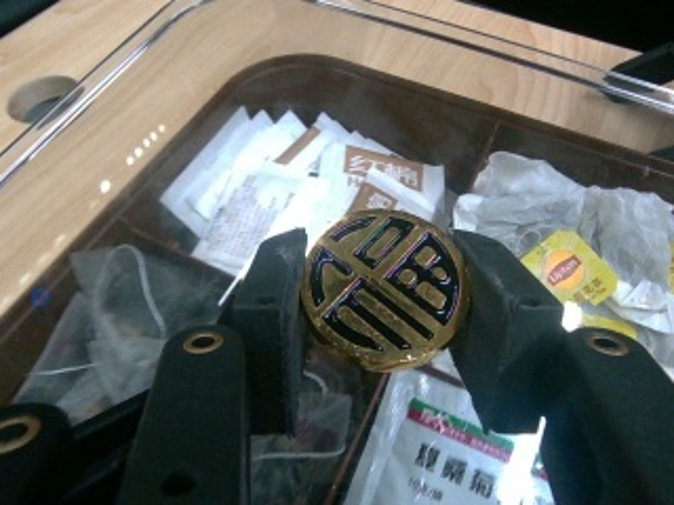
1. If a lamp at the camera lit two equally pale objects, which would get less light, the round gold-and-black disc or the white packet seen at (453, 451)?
The white packet.
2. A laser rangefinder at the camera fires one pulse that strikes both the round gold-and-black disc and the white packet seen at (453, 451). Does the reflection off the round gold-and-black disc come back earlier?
Yes.
